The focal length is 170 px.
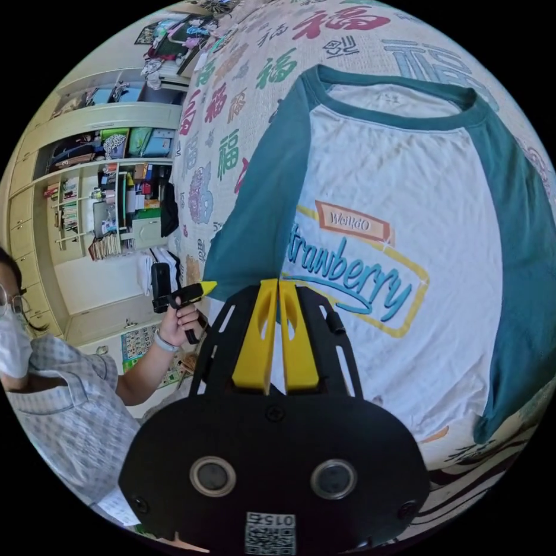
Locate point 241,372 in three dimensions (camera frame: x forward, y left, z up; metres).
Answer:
(0.061, 0.015, -0.039)

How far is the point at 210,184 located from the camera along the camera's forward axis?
42.5 cm

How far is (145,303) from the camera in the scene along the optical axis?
2.563 meters

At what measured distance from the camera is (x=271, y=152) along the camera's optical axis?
0.230 metres

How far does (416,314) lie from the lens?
154 mm

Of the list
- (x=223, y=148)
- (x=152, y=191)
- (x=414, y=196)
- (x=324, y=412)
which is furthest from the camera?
(x=152, y=191)

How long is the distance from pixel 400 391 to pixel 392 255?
19.9cm

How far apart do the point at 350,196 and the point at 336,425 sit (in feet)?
0.720

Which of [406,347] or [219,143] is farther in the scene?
[219,143]

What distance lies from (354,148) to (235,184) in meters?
0.269

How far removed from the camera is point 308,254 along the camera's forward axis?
0.810 feet

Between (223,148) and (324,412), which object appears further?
(223,148)

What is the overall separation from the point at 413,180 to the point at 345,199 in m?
0.087

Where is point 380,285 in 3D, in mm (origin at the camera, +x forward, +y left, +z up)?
(182, -125, -8)

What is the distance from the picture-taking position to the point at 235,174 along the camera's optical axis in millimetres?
337

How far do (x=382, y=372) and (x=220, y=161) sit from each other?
1.883ft

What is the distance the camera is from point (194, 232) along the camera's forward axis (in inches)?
22.49

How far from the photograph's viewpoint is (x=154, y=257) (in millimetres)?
758

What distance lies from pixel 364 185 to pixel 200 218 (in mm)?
501

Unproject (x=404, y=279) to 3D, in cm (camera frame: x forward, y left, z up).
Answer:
(16.0, -14.6, -0.1)

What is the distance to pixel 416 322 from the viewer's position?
15.5 cm

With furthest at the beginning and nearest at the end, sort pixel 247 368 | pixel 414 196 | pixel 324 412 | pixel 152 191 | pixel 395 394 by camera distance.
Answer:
pixel 152 191
pixel 395 394
pixel 414 196
pixel 247 368
pixel 324 412
